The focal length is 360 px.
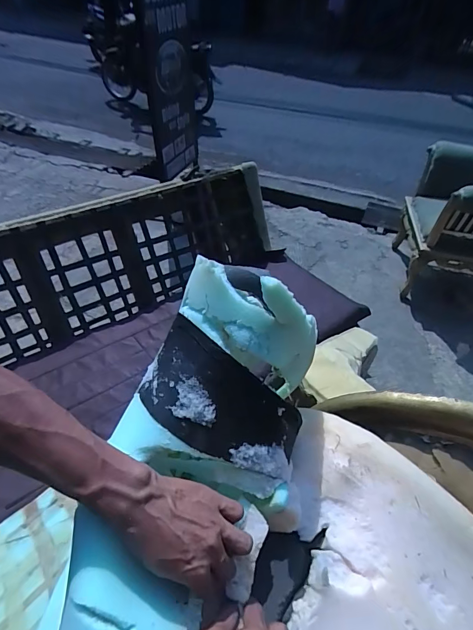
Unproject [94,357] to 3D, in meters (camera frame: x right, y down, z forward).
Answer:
(-0.551, 0.167, 1.414)

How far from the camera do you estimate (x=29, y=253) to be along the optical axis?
4.678 ft

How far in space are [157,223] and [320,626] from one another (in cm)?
245.8

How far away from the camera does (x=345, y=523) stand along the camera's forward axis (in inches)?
17.21

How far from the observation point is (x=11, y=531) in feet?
2.95

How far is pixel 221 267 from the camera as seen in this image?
42.7cm

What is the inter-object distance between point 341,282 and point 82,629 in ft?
7.15

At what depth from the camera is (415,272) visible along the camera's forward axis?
2104 mm

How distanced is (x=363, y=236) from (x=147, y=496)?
264.9cm

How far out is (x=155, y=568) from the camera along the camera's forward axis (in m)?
0.33

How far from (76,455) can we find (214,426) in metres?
0.14

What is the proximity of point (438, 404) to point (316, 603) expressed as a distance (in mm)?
314

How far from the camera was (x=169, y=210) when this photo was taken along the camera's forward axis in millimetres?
1755

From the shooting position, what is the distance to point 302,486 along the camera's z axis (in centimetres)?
46.5

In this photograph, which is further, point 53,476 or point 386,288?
point 386,288

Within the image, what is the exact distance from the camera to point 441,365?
1820 mm

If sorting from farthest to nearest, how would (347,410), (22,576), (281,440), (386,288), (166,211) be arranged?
(386,288)
(166,211)
(22,576)
(347,410)
(281,440)

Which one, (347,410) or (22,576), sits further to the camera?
(22,576)

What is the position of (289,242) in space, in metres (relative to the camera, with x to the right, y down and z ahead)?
(0.375, -0.518, 2.591)

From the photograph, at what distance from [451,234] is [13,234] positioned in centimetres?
205.2

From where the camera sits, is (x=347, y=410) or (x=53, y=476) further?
(x=347, y=410)

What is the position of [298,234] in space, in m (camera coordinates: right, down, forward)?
(0.462, -0.599, 2.688)

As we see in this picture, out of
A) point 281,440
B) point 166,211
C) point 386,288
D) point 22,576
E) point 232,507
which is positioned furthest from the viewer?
point 386,288
